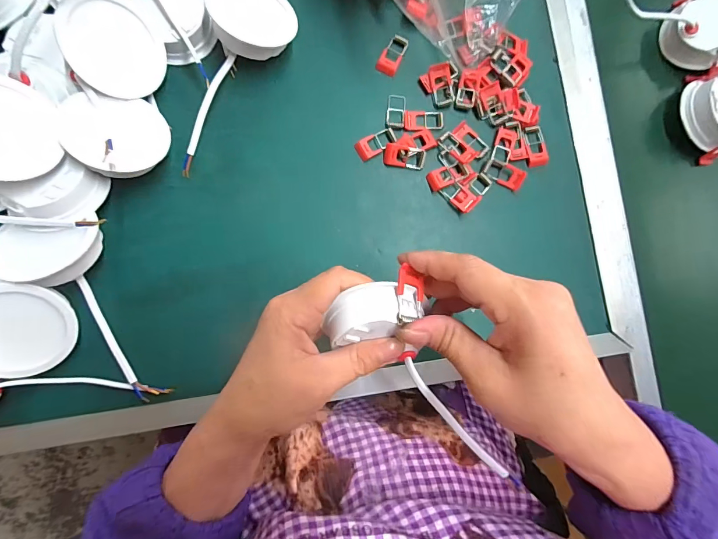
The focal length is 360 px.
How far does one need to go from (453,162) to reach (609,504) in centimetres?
26.0

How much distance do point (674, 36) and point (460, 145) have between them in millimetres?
256

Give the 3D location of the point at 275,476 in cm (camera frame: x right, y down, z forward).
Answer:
(-6.9, 16.9, 30.5)

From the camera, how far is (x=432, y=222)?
0.326 m

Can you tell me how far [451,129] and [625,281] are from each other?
21.2 centimetres

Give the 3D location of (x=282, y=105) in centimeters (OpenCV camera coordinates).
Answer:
(-6.7, -14.3, 30.7)

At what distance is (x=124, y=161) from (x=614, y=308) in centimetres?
42.9

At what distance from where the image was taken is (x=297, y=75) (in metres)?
0.314

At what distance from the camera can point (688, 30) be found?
1.104ft

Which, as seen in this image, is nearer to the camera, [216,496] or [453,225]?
[216,496]

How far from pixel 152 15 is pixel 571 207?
1.318 feet

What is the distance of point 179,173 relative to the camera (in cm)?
30.5

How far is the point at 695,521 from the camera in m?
0.177

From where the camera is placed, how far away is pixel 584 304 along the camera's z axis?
1.086 ft

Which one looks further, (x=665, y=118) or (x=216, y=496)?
(x=665, y=118)

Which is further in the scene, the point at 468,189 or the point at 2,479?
the point at 2,479

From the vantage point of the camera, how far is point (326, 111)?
1.034 ft

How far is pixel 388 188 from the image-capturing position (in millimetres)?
326

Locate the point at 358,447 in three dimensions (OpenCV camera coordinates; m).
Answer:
(0.000, 0.142, 0.298)

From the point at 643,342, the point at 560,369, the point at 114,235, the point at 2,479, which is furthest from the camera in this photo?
the point at 2,479

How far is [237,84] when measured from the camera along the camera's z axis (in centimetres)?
30.2

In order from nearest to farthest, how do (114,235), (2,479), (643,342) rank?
(114,235) → (643,342) → (2,479)

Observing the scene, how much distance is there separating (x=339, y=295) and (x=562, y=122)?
0.932ft
